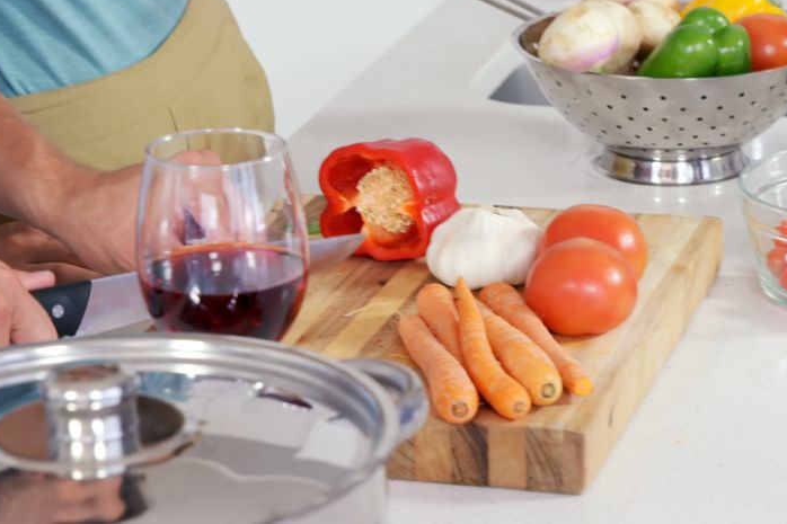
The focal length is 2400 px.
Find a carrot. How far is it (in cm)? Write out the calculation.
Position in the image: (486, 360)
Endpoints: (458, 278), (514, 418)
Size in pixels = sqrt((514 - 458)^2 + (418 - 278)^2) = 151 px
Real size ≈ 9.9 cm
Distance = focal length * real size / size in pixels = 2400 * 9.9 / 151 = 157.4 cm
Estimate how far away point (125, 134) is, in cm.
210.9
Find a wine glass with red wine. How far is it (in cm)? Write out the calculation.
Position in the image: (222, 234)
Endpoints: (208, 130), (235, 331)
Size in pixels = sqrt((235 - 208)^2 + (331 - 130)^2) = 203 px
Real size ≈ 11.8 cm
Distance = focal length * real size / size in pixels = 2400 * 11.8 / 203 = 139.5 cm
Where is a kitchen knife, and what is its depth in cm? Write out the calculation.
Position in the image: (129, 294)
Endpoints: (47, 313), (360, 243)
Size in pixels = sqrt((360 - 47)^2 + (313 - 243)^2) = 321 px
Real size ≈ 21.2 cm
Distance = focal length * real size / size in pixels = 2400 * 21.2 / 321 = 158.5 cm
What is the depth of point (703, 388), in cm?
167.4
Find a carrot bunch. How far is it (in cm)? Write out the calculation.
Position in the image: (487, 352)
Endpoints: (403, 318), (587, 392)
Size in pixels = sqrt((587 - 403)^2 + (392 - 318)^2) = 198 px
Real size ≈ 13.4 cm
Distance = focal length * real size / size in pixels = 2400 * 13.4 / 198 = 162.4 cm
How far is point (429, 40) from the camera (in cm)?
267.3
